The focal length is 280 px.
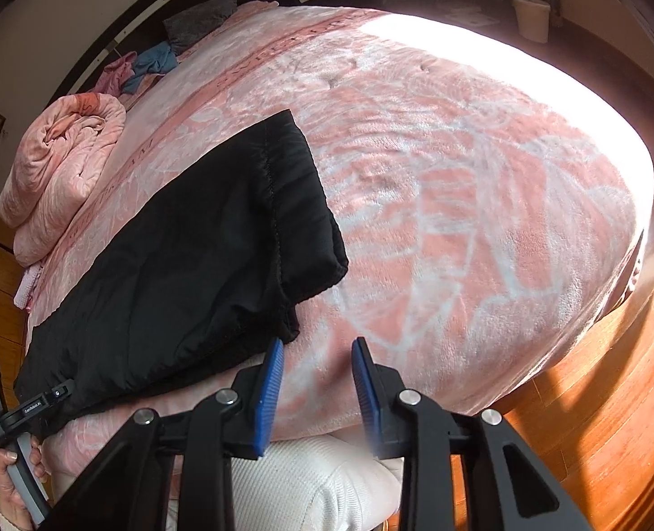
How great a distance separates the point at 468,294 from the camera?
0.397 ft

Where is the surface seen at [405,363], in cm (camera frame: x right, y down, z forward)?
(3.8, 4.7, 12.3)

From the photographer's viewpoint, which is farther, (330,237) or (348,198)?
(348,198)

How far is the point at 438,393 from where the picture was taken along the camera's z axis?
0.125 m

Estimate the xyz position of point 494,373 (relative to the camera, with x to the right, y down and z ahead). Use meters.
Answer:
(0.092, 0.057, 0.121)

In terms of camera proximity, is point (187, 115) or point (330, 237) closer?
point (330, 237)

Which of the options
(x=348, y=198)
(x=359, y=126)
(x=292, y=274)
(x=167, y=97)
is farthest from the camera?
(x=167, y=97)

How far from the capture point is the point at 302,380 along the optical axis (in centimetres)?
13.3

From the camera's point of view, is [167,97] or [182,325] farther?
[167,97]

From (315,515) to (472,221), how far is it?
0.713 ft

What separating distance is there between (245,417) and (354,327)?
74 mm

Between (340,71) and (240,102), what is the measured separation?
0.494 feet

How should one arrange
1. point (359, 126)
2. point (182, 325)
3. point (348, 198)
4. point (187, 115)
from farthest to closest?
1. point (187, 115)
2. point (359, 126)
3. point (348, 198)
4. point (182, 325)

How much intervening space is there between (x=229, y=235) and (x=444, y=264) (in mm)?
129

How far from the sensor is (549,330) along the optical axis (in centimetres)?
10.9

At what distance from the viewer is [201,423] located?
6.2 cm

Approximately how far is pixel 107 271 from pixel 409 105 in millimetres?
334

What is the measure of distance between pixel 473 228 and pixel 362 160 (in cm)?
9.4

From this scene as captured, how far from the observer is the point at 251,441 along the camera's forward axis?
0.061 meters

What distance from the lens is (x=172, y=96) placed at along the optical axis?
1.920 ft

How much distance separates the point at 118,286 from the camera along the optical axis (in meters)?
0.205

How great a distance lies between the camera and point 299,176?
0.163 m

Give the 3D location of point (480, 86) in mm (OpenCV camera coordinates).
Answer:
(139, -162, 180)
